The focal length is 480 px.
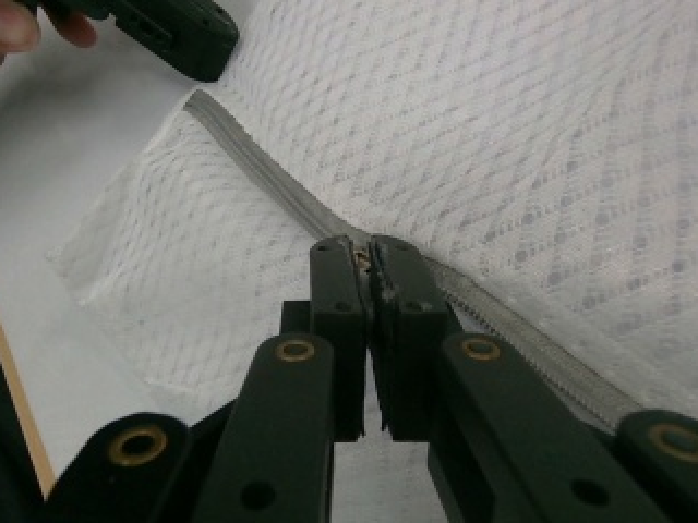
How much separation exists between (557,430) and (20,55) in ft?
1.039

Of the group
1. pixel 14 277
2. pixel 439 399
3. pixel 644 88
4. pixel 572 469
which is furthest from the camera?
pixel 14 277

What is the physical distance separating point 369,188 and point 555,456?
0.103 meters

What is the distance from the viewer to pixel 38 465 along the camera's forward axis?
0.565 feet

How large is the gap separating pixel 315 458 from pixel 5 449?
24.1 centimetres

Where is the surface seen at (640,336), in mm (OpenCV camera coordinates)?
(61, 16, 101)

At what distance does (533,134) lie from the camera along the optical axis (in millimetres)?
126

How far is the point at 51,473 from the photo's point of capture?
16.8cm

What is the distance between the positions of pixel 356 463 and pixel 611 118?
104 mm

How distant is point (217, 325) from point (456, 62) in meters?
0.109

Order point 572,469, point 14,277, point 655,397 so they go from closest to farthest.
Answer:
point 572,469
point 655,397
point 14,277

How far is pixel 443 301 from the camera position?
0.079 m

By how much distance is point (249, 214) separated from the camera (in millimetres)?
157

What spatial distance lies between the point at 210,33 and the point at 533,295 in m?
0.135

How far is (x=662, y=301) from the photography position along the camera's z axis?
10.1 cm

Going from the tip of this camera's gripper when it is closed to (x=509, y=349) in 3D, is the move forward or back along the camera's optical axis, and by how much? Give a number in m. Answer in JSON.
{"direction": "back", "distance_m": 0.041}

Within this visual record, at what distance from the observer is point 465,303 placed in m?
0.104

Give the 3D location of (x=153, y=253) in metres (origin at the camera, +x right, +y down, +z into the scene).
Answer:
(-0.070, -0.003, 0.168)

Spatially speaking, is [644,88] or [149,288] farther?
[149,288]

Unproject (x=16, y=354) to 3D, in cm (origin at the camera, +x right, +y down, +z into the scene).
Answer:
(-14.0, 3.9, 19.4)

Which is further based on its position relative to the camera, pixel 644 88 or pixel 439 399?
pixel 644 88

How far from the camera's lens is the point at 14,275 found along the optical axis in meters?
0.210

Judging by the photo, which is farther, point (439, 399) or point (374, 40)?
point (374, 40)

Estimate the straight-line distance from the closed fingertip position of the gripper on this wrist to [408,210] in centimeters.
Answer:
3.3

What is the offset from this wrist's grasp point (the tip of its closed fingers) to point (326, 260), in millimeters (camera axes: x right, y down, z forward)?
(-10, -7, -19)

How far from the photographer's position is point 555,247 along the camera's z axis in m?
0.113

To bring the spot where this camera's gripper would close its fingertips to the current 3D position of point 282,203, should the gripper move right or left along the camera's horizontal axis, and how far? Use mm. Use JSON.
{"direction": "left", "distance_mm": 27}
